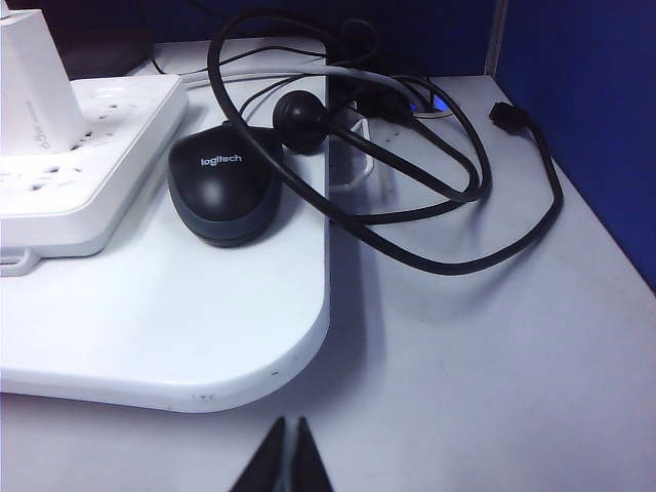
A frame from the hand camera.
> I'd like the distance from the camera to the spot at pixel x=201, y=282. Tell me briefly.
The distance between the lens and the spot at pixel x=201, y=282 is 21.9 cm.
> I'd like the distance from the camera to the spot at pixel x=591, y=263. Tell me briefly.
The distance between the lens and the spot at pixel x=591, y=263 is 31.0 cm.
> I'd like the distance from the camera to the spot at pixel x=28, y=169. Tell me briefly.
The distance between the lens and the spot at pixel x=28, y=169 is 25.2 cm.
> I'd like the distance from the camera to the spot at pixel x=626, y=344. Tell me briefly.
The distance between the lens and the spot at pixel x=626, y=344 is 25.8 cm.
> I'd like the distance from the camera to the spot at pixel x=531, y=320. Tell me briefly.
The distance between the lens and the spot at pixel x=531, y=320 is 27.3 cm.
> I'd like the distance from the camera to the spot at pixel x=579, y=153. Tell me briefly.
The distance between the lens and the spot at pixel x=579, y=153 is 37.6 cm.
